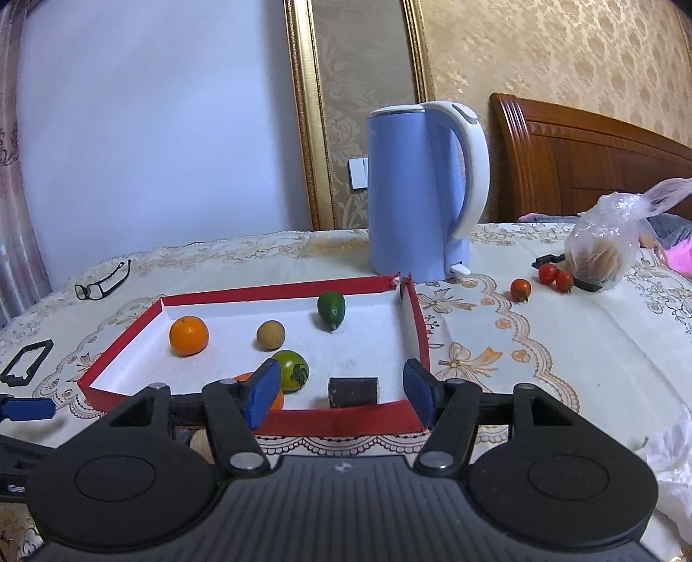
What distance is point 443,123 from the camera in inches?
13.13

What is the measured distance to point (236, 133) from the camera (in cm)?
92.3

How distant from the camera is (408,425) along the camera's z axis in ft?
0.656

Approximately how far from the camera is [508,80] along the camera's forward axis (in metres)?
0.860

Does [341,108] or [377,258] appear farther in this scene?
[341,108]

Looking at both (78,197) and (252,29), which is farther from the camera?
(78,197)

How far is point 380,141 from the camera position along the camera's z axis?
384mm

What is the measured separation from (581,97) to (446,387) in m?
1.475

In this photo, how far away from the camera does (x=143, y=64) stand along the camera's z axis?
77.2cm

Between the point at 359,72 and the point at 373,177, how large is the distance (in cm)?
61.9

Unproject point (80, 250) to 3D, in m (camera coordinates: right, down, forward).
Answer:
(-1.080, -0.154, 1.003)

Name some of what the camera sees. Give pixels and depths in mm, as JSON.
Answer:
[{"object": "blue kettle", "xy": [418, 190], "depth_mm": 383}, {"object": "plastic bag", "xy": [606, 251], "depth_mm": 297}]

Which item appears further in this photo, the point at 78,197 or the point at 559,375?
the point at 78,197

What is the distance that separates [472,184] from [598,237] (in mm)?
172

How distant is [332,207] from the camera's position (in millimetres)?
946

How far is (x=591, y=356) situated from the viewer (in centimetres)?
23.3

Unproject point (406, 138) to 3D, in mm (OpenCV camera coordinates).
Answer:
(78, -184, 362)

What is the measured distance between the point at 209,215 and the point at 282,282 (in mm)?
694
